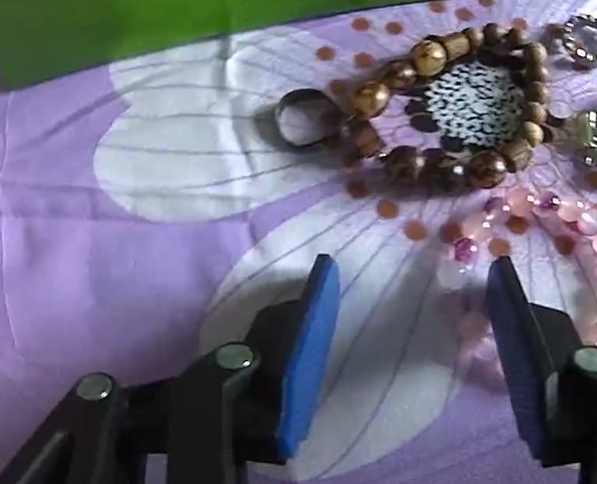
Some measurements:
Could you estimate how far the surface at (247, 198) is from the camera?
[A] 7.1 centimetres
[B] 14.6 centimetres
B
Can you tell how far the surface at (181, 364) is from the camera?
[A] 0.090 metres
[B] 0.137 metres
B
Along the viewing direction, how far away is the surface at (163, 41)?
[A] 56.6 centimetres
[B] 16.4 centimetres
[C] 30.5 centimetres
B
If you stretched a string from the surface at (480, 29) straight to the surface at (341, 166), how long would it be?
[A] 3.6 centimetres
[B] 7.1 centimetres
B
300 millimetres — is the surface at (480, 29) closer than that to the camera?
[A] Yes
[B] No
A
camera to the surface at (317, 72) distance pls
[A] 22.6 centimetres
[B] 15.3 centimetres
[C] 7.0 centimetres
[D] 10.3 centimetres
B
